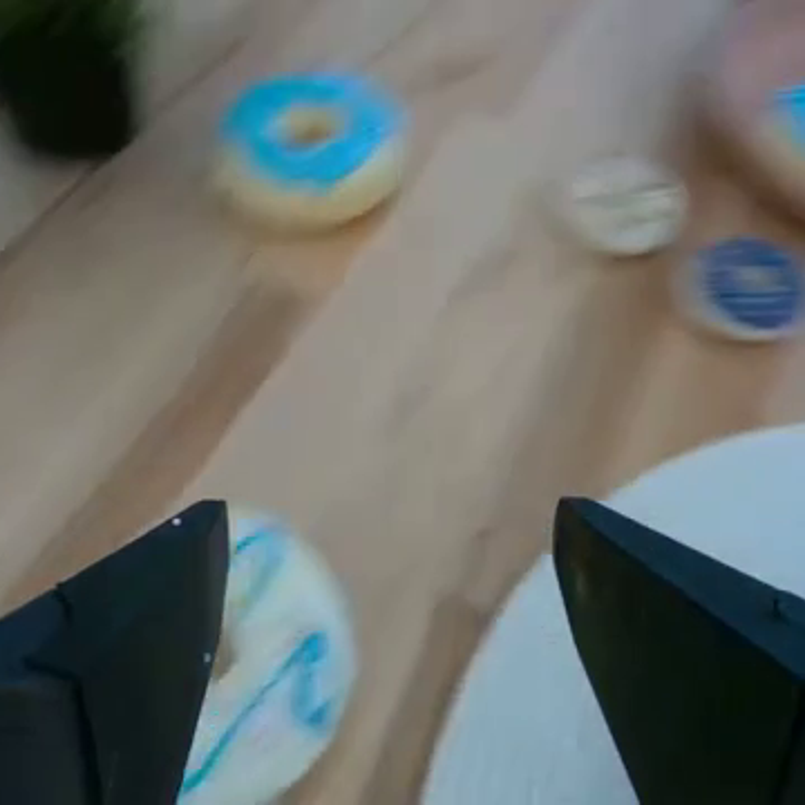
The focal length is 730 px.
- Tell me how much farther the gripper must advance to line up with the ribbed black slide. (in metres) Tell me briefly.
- I'd need a view that shows the ribbed black slide, and this one doesn't.
